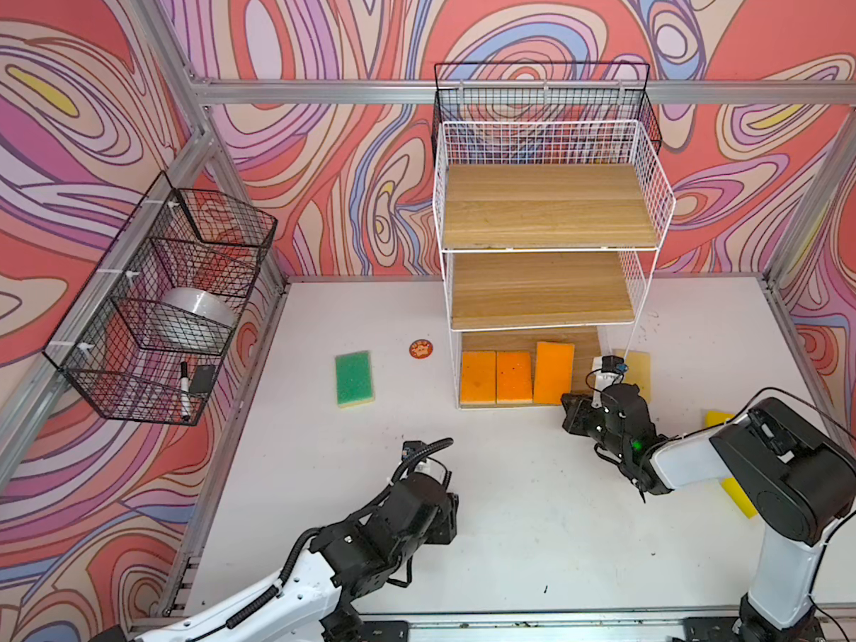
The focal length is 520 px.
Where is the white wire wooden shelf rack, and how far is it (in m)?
(552, 233), 0.717 m
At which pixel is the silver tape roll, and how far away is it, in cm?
(197, 308), 74.4 cm
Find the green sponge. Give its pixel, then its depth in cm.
(355, 384), 102.2 cm
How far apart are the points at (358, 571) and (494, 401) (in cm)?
46.3
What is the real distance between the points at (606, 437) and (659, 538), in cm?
20.6
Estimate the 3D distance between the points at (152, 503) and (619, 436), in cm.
72.3
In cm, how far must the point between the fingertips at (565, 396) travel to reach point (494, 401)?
13.5
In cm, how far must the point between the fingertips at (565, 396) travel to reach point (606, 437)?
16.4
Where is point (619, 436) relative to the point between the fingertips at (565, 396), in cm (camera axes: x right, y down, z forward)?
5.7, 3.4, -20.1
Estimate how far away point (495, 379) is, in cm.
101.4
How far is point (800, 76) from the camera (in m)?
0.934
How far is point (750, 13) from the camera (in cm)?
85.7
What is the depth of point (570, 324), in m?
0.830
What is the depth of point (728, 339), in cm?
113.0
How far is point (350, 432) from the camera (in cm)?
97.2
